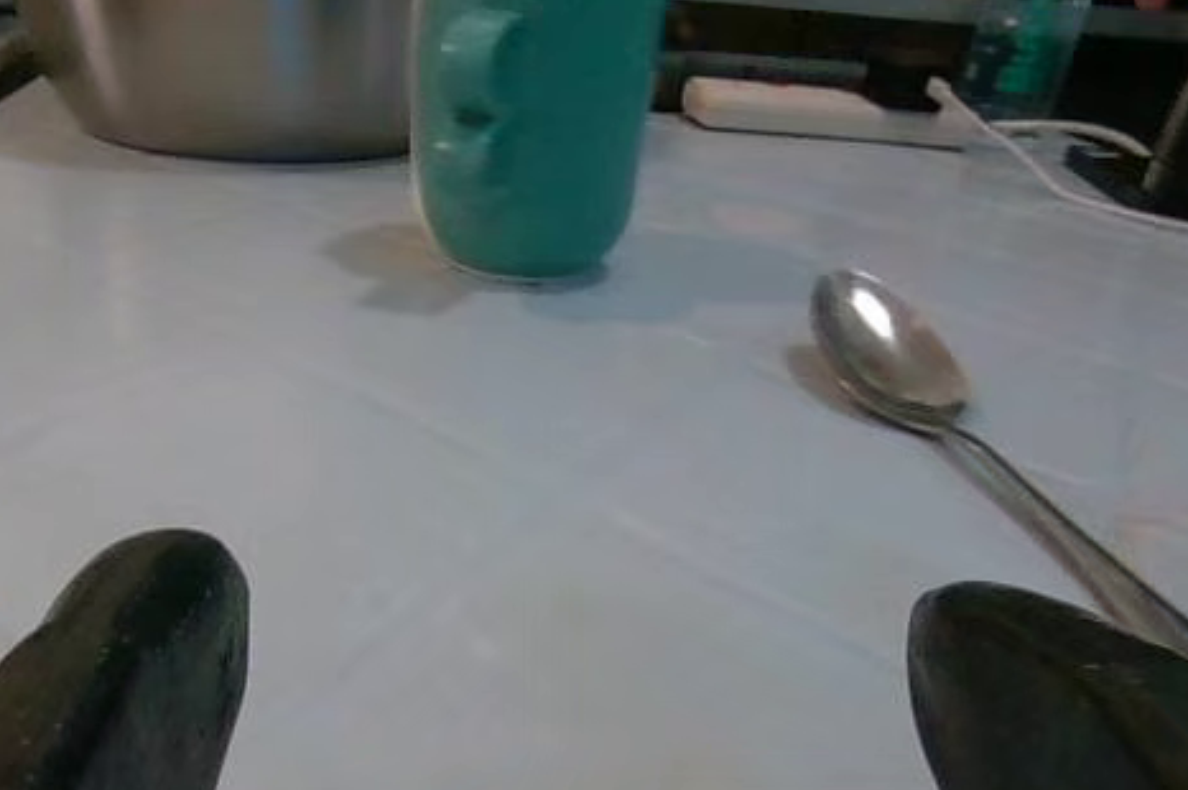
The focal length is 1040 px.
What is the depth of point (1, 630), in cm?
17.3
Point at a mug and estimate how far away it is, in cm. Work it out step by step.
Position in the image: (534, 113)
Edges: (412, 96), (641, 137)
Span in the image = sqrt((641 - 412)^2 + (137 - 96)^2) = 233 px
True span ≈ 7.4 cm
Distance from the camera = focal length * true span / span in the image = 1040 * 7.4 / 233 = 33.0 cm
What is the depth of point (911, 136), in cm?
65.7
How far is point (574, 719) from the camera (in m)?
0.167
